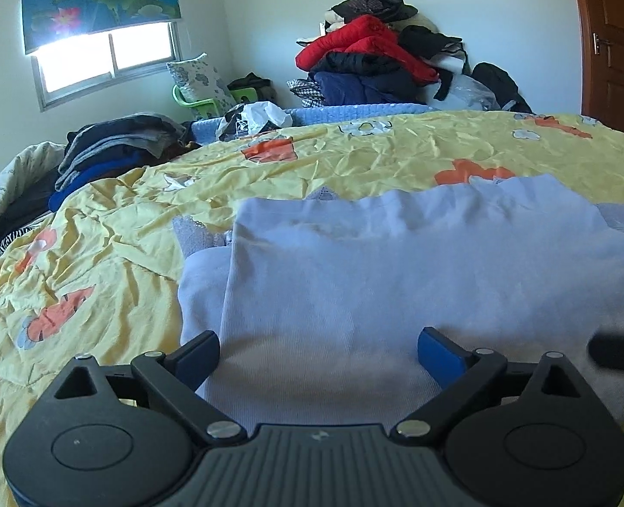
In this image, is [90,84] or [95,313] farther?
[90,84]

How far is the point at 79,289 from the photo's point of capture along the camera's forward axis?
0.24 meters

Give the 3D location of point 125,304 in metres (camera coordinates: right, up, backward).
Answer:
(-0.140, -0.038, -0.211)

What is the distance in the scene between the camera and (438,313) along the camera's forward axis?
16.1 centimetres

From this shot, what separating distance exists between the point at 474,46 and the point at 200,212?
1982 millimetres

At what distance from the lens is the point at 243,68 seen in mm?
2370

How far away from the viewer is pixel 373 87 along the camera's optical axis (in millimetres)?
1271

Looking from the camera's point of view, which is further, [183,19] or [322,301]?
[183,19]

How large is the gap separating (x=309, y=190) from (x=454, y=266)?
180mm

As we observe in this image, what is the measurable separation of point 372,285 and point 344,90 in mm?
1343

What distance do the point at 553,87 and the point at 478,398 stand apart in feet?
7.06

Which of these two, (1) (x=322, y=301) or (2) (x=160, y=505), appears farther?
(1) (x=322, y=301)

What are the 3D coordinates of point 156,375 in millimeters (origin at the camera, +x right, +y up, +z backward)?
(-42, -33, -76)

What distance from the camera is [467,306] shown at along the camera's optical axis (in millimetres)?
159

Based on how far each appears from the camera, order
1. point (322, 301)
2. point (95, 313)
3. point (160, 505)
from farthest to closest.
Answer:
point (95, 313) → point (322, 301) → point (160, 505)

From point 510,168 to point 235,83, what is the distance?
238.9 centimetres

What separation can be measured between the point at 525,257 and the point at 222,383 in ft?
0.66

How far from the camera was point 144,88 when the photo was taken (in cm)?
176.0

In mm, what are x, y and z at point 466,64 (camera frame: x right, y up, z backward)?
(937, 1159, -1559)

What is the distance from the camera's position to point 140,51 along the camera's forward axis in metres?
1.67

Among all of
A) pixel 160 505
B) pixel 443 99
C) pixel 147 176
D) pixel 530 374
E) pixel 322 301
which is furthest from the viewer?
pixel 443 99

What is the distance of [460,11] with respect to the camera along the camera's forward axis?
4.521ft

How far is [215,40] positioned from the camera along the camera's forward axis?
215.2cm
